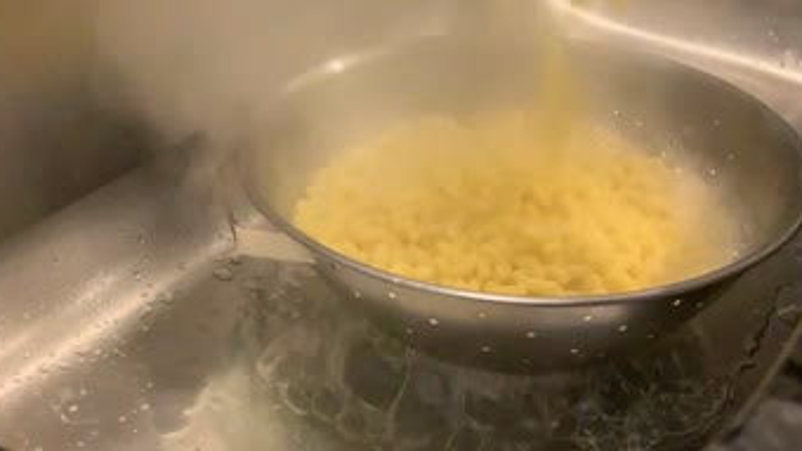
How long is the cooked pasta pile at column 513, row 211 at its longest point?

About 7.8 inches.

